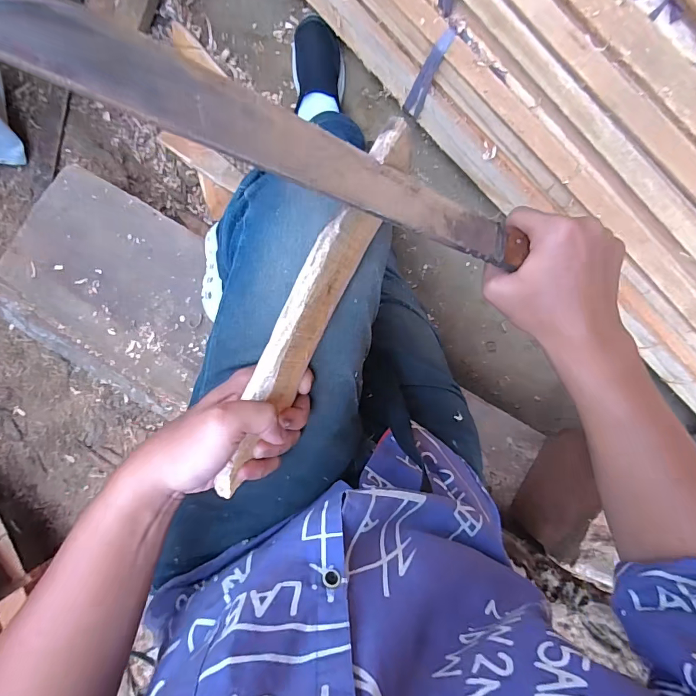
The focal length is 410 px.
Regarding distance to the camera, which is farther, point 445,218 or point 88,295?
point 88,295

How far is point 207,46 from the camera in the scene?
0.88m

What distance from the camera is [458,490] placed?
430 mm

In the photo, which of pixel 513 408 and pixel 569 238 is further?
pixel 513 408

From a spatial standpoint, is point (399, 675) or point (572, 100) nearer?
point (399, 675)

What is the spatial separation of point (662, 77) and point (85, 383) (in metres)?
1.04

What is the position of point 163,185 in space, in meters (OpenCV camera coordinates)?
(-0.402, -0.354, 0.899)

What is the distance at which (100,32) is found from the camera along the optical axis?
189 millimetres

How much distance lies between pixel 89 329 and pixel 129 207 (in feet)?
0.74

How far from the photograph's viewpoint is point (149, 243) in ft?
2.42

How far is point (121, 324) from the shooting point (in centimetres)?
73.6

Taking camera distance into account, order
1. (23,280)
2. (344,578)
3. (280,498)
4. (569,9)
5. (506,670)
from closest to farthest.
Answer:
1. (506,670)
2. (344,578)
3. (280,498)
4. (569,9)
5. (23,280)

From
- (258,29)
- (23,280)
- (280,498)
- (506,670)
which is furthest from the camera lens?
(258,29)

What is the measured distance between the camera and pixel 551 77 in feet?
1.82

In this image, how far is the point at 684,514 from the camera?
0.872 ft

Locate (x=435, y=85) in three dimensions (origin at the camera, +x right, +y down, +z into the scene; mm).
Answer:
(146, -437, 689)

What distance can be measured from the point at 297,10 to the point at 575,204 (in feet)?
2.22

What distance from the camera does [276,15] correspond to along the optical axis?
0.83 metres

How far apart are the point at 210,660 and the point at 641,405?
11.88 inches

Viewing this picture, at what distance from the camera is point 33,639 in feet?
0.78

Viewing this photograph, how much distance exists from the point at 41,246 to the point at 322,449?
68.7 cm

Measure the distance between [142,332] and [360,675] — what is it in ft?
2.22

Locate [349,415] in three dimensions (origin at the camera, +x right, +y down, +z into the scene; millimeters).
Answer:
(1, 61, 374)
